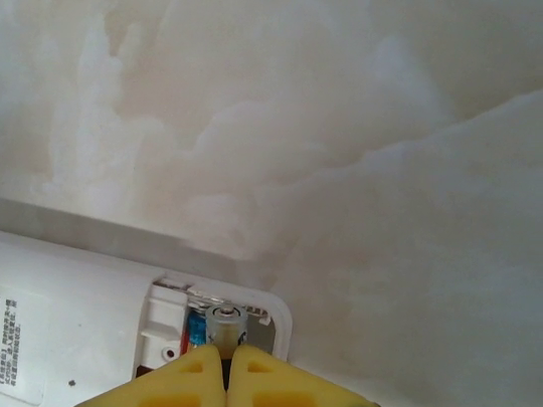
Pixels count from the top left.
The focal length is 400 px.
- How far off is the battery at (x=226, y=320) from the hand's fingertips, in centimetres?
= 1.3
